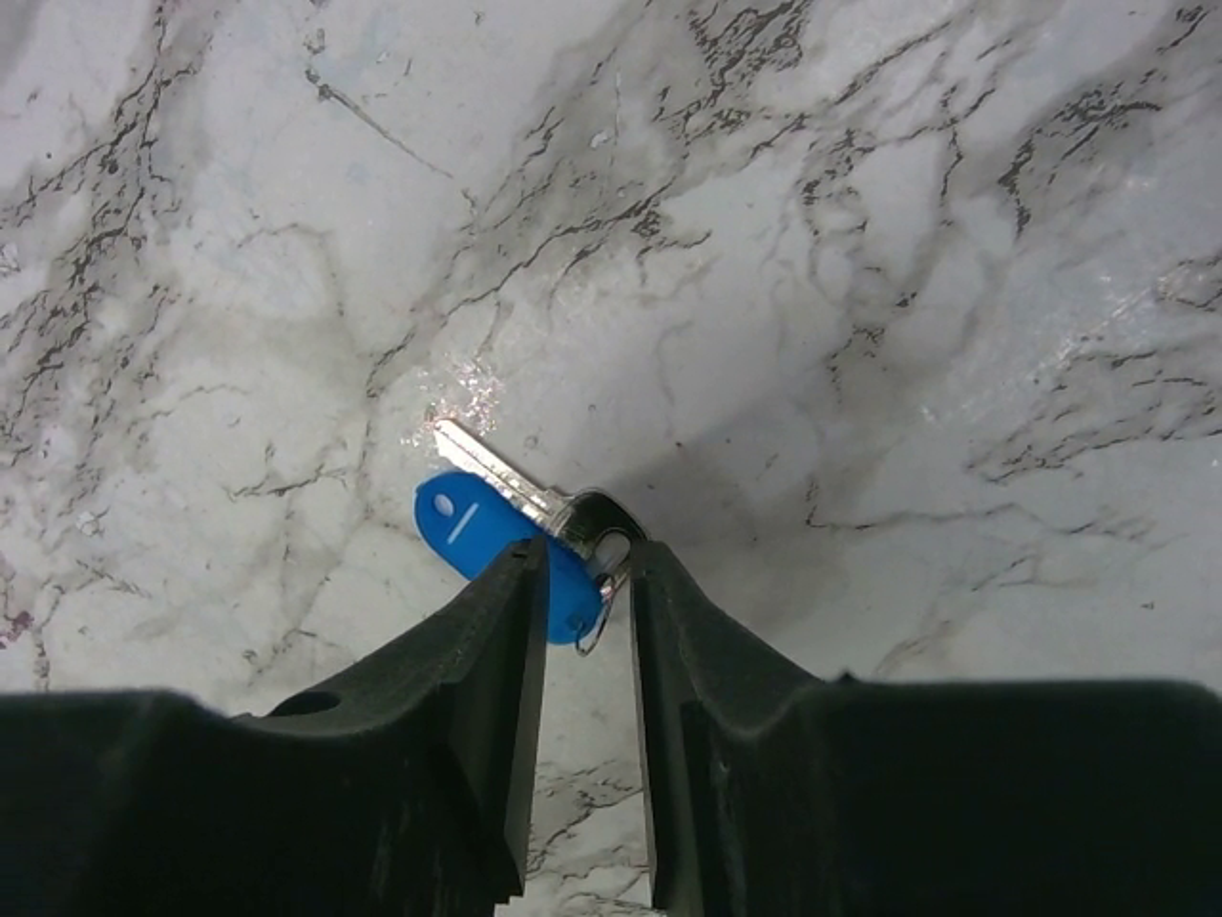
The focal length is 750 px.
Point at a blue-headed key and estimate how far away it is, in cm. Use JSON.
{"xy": [478, 507], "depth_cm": 16.5}
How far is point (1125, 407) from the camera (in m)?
0.132
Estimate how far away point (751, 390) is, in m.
0.147
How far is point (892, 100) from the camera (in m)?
0.127
